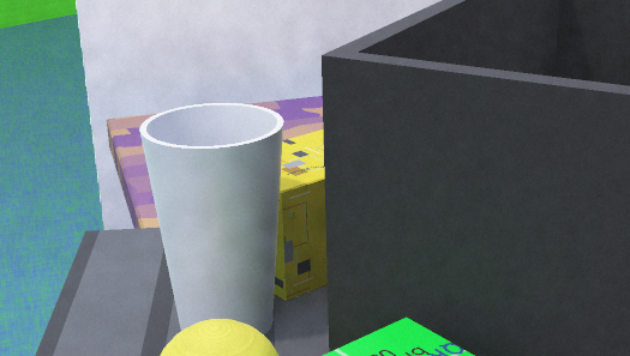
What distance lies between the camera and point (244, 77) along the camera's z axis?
946 millimetres

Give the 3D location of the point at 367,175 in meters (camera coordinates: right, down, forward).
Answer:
(0.021, -0.001, 0.378)

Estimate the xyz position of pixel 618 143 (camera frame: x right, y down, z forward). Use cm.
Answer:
(10.4, -1.2, 32.0)

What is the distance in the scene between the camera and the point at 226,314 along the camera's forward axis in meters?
0.484

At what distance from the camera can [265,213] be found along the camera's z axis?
471 mm

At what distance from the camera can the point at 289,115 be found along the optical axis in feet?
2.790

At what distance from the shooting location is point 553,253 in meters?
0.347

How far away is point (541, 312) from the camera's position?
0.358 m

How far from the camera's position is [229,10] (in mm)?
919

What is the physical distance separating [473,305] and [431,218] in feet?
0.127

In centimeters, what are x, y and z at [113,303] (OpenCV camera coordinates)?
(-11.3, 7.1, 54.0)

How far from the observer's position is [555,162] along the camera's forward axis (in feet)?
1.098

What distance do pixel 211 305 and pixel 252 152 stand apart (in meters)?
0.085

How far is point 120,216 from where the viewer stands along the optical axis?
961 millimetres
